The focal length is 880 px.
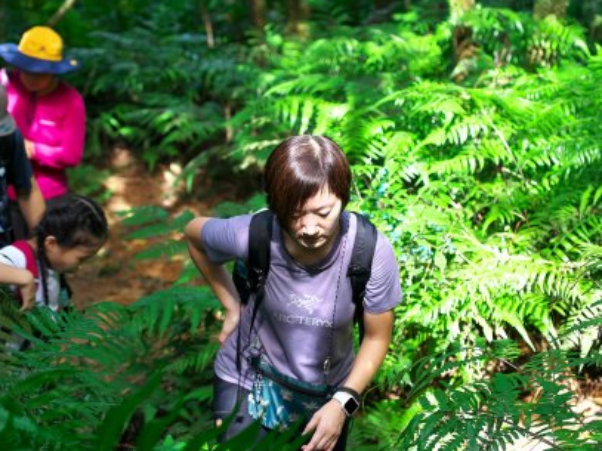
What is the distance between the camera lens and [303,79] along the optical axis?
6.83 metres

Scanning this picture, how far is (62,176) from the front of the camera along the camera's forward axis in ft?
18.7

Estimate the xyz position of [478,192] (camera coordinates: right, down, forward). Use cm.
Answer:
(107, -20, 529)

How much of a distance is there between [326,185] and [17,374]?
45.0 inches

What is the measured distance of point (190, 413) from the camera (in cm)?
525

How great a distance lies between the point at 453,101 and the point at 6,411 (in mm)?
4145

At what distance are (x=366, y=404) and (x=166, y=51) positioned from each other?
6963 millimetres

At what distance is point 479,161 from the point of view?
17.3 feet

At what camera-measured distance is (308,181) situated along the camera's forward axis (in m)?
2.91

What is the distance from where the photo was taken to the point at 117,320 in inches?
130

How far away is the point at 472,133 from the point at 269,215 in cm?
240

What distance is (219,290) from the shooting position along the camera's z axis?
11.9ft

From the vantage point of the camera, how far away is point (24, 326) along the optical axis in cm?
313

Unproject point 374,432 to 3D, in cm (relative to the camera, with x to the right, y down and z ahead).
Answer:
(37, 104, 440)

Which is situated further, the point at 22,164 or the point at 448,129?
the point at 448,129

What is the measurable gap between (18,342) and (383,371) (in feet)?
5.98

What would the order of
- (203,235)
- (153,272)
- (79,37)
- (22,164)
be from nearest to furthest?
(203,235) → (22,164) → (153,272) → (79,37)

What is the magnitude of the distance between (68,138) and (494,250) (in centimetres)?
269

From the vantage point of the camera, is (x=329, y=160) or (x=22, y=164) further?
(x=22, y=164)

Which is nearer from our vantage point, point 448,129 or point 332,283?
point 332,283

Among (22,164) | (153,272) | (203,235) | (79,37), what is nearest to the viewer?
(203,235)

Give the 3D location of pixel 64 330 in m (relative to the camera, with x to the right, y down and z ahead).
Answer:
(-0.85, 0.38, 3.14)

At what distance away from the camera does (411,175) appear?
17.7ft
